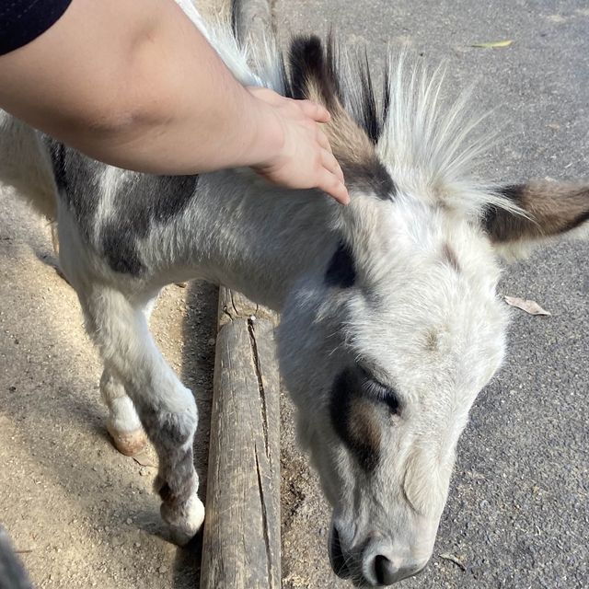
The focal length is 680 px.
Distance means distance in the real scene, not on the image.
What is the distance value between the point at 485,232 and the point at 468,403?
1.51ft

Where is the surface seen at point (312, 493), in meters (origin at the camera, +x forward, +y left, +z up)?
(2.69, -0.07, -0.79)

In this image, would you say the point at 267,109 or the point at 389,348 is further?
the point at 389,348

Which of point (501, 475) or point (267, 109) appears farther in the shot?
point (501, 475)

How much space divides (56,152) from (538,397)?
2372 mm

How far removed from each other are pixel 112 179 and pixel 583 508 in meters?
2.19

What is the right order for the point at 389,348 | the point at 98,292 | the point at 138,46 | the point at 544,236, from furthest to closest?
the point at 98,292, the point at 544,236, the point at 389,348, the point at 138,46

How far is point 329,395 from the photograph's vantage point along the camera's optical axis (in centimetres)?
164

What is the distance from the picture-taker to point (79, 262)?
213 centimetres

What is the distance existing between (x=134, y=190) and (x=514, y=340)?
2282 millimetres

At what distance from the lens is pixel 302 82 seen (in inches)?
65.1

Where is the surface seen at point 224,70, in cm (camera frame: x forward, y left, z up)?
(107, 11, 35)

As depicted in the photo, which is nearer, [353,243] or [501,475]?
[353,243]

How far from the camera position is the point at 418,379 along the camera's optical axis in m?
1.48

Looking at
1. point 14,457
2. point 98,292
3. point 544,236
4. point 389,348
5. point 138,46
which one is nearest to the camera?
point 138,46

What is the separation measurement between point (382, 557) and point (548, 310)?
237 cm

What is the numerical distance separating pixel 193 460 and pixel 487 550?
1.17 m

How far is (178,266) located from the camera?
1981 millimetres

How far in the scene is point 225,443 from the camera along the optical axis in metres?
2.57

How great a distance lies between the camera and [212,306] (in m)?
3.66

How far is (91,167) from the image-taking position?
6.39ft

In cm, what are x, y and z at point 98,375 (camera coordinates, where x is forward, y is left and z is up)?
(318, 92, -38)

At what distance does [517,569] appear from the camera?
2.49 m
